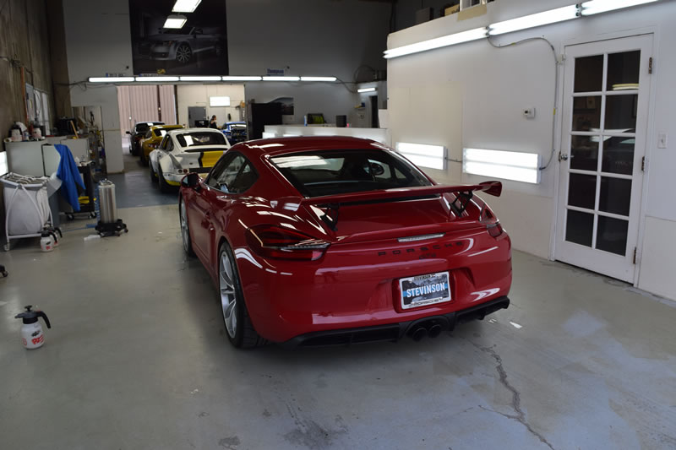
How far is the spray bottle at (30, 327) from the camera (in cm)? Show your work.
Edges: (27, 305), (40, 346)
Physical span ≈ 28.9 cm
Span in pixels = √((40 − 27)² + (346 − 305)²) = 43 px
Focal length ≈ 530 px
Depth = focal length × physical span / span in pixels = 530 × 28.9 / 43 = 356.2 cm
